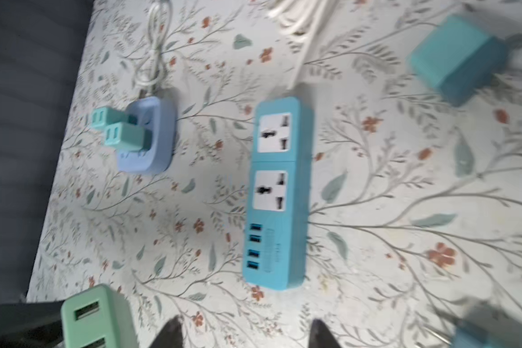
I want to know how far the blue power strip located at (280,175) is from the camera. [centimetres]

26.9

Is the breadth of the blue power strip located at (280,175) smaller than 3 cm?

No.

